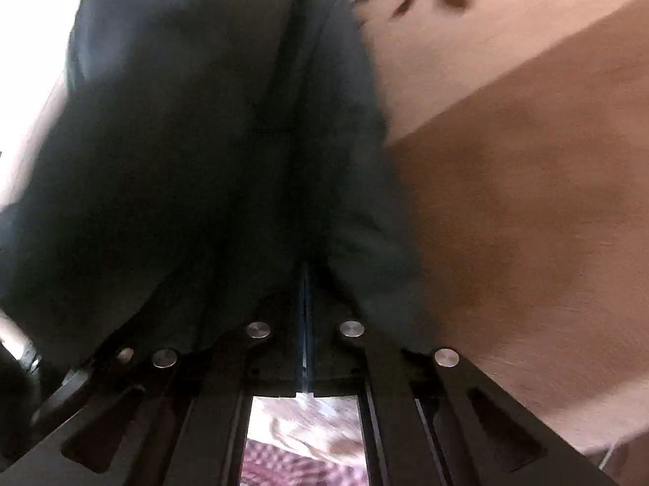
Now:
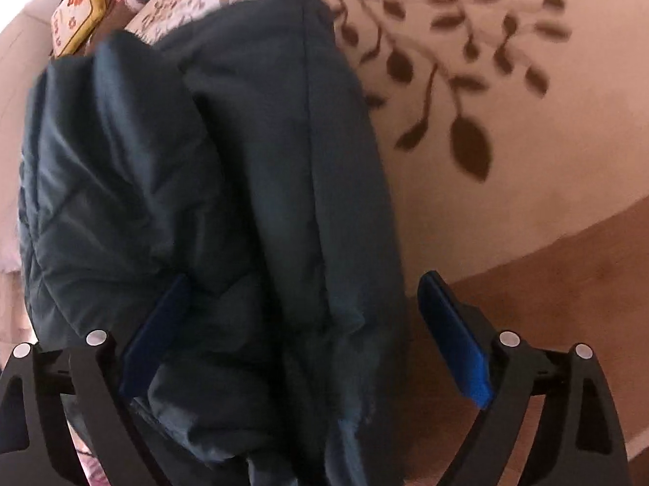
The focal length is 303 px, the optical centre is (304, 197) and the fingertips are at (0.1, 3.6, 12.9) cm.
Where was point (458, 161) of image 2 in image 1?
[445, 7]
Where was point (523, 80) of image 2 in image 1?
out of view
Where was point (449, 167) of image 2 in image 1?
[436, 15]
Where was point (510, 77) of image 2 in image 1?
out of view
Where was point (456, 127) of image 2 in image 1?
out of view
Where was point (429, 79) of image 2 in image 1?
out of view
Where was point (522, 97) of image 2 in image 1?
out of view
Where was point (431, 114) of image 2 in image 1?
out of view
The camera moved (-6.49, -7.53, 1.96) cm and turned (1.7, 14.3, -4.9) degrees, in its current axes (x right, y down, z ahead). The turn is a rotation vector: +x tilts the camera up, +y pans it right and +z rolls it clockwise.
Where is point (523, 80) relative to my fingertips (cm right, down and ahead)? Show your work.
In image 1: out of view, so can't triangulate
Depth by eye ≈ 12.2 cm
Right of the camera ≈ 11.8 cm
Down from the camera ≈ -6.3 cm
From the fingertips = (right, down, depth) - fingertips = (11.8, -6.3, 12.2) - (0.1, 3.6, 12.9) = (11.7, -9.9, -0.7) cm
Between the fingers? no
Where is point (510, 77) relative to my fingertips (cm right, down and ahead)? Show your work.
In image 1: out of view, so can't triangulate
Depth by eye ≈ 12.6 cm
Right of the camera ≈ 11.2 cm
Down from the camera ≈ -6.5 cm
From the fingertips = (right, down, depth) - fingertips = (11.2, -6.5, 12.6) - (0.1, 3.6, 12.9) = (11.1, -10.1, -0.3) cm
Between the fingers? no
